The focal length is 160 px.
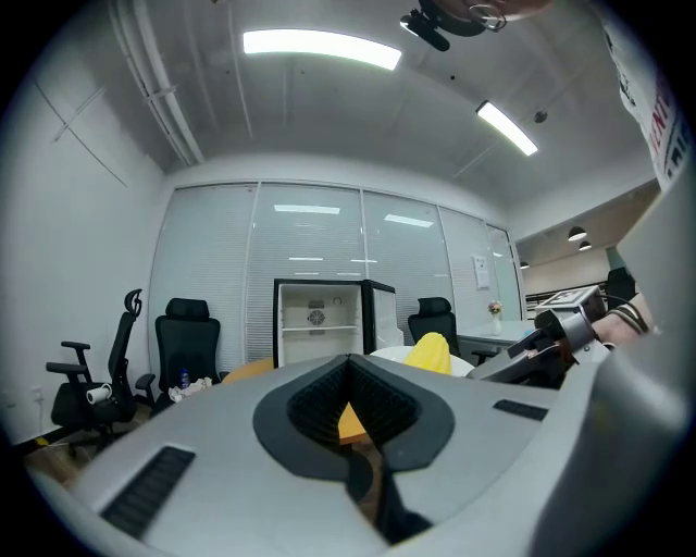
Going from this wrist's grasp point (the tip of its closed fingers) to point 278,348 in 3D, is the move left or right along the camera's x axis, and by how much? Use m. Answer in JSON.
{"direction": "left", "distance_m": 0.284}

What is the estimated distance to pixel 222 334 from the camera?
106.8 centimetres

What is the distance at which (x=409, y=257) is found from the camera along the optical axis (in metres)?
1.616

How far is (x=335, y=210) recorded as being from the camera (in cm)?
152.2

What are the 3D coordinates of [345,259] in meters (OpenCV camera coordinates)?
(-0.024, -0.149, 1.438)

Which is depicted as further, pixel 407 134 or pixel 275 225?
pixel 407 134

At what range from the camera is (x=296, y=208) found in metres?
1.427

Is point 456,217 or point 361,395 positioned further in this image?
point 456,217

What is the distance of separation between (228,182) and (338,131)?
1.547m

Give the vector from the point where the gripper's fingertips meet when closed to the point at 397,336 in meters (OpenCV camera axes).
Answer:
(0.287, 0.307, 0.812)

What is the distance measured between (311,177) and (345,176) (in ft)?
1.218

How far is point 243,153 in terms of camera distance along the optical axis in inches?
54.84

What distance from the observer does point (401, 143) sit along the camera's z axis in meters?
2.026

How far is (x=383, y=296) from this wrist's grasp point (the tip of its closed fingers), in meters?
0.765

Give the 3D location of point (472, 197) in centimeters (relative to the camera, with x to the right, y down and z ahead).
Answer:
(212.5, -134.9, 224.3)

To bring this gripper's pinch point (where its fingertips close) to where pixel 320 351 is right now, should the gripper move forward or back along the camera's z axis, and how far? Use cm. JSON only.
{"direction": "forward", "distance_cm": 70.7}

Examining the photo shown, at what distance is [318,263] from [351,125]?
2.127m

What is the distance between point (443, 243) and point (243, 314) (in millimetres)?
2193

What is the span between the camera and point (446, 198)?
2014 millimetres

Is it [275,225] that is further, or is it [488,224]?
[488,224]

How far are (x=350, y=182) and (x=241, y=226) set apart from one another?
119.1cm

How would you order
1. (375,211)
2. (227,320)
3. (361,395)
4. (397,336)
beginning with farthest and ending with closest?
(375,211), (227,320), (397,336), (361,395)

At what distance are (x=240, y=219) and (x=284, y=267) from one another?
62.2 centimetres

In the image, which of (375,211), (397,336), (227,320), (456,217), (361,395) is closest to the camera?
(361,395)

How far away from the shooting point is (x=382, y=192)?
5.592ft

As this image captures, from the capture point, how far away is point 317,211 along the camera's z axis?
4.826 ft

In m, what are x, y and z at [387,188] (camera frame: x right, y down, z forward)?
(0.463, -1.024, 1.752)
